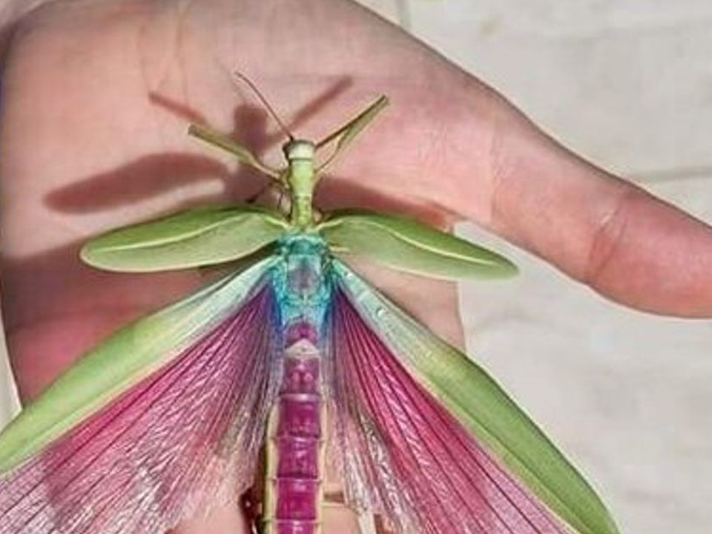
From this vantage point, how far off is the green stick insect? I need it in cm. Answer: about 44.6cm
